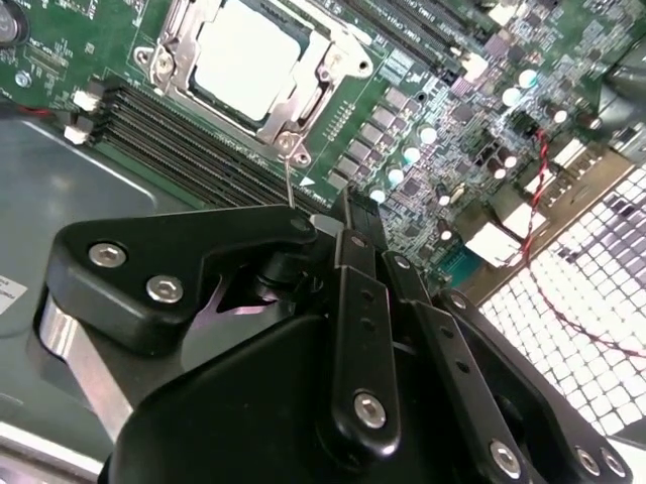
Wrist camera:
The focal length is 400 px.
Measured from the camera, the surface at column 158, row 258 is 78mm away.
Comparing how far the surface at column 266, row 173 and the surface at column 566, row 304 are from the camera, the nearer is the surface at column 566, row 304.
Measured point to point, the surface at column 158, row 258 and the surface at column 266, row 173 are 149mm apart.
The surface at column 104, row 294 lies at a distance from the surface at column 95, row 451 of about 79mm.
From the surface at column 202, row 72 to the surface at column 359, row 110 it is 79mm.
From the camera, the surface at column 359, row 110 is more distant than the surface at column 95, row 451 by 84mm.
